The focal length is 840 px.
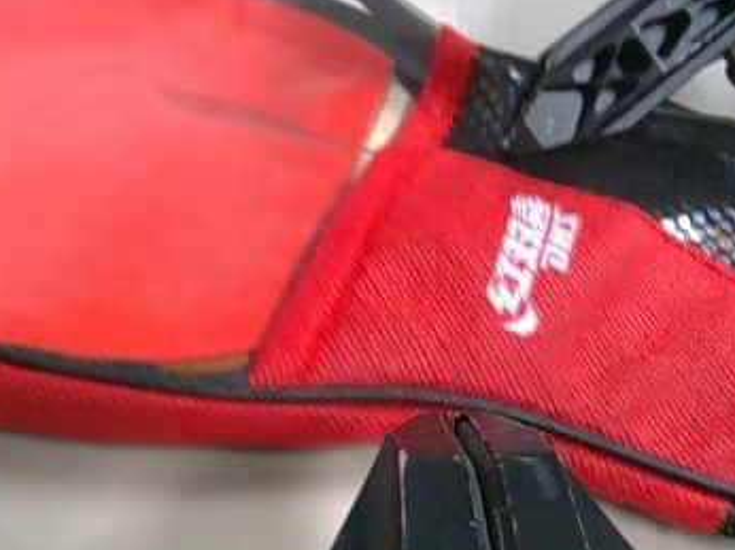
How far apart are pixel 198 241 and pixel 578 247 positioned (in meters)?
0.084

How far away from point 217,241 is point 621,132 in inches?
4.35

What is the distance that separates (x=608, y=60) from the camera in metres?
0.203

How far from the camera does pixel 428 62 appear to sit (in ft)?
0.731

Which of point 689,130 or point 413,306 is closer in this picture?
point 413,306

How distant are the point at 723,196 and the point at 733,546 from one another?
93 millimetres

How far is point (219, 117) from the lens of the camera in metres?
0.201

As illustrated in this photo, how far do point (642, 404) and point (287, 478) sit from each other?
72 millimetres

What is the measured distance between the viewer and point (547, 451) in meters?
0.079

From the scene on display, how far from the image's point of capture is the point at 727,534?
156 mm

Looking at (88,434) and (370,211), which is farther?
(370,211)

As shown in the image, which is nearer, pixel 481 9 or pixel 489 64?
pixel 489 64

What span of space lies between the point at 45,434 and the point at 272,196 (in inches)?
2.86

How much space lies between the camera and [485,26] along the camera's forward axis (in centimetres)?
26.9

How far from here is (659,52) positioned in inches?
8.01

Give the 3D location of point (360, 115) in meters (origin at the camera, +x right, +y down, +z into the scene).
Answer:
(-0.002, -0.039, 0.213)

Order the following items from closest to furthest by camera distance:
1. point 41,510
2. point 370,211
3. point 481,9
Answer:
point 41,510
point 370,211
point 481,9

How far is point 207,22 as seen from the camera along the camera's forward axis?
0.223 meters

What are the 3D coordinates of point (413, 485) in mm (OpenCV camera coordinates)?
(4, 19, 72)

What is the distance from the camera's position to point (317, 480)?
14.5 cm

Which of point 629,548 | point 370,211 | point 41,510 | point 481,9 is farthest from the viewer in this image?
point 481,9

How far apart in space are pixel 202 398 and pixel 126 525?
2.4 cm

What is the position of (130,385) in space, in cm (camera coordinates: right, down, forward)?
(-4.0, 1.9, 14.0)
